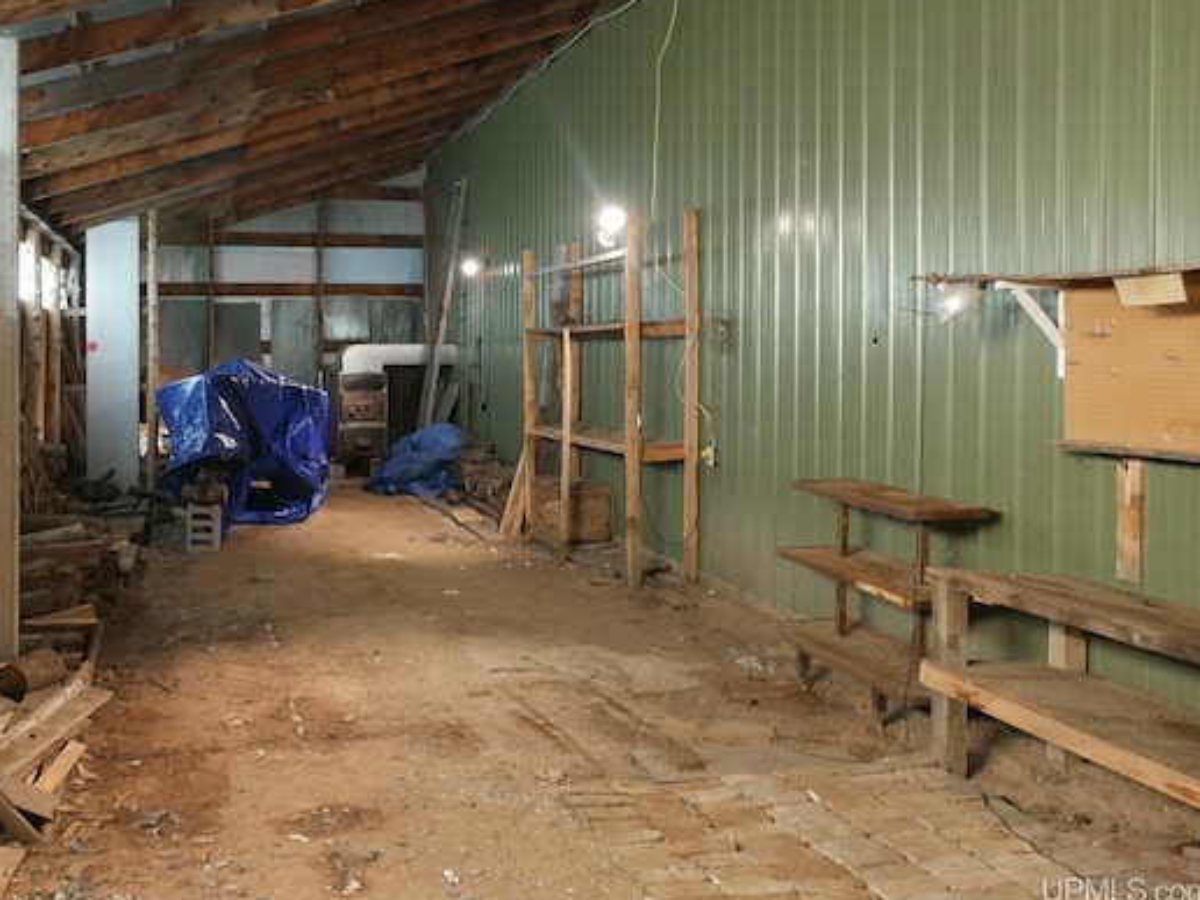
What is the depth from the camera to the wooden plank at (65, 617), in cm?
471.7
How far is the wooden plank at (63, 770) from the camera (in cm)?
336.9
